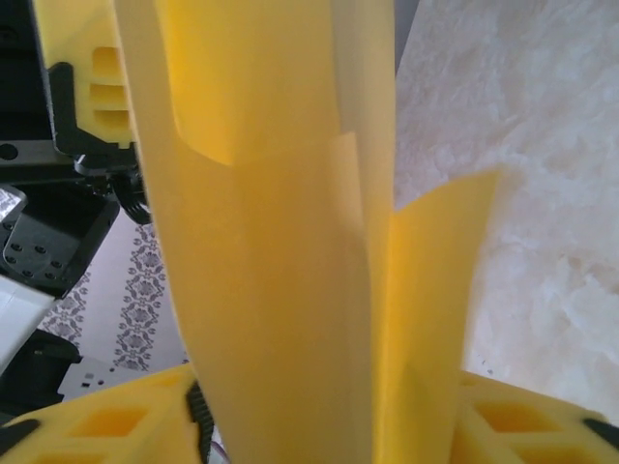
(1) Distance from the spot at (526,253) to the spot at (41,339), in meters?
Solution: 0.478 m
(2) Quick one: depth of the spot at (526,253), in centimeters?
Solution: 27.7 cm
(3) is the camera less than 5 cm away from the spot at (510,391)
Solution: No
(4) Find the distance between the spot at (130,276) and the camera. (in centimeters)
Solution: 65.1 cm
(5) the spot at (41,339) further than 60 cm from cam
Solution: No
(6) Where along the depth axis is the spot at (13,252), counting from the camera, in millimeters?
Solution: 230 mm
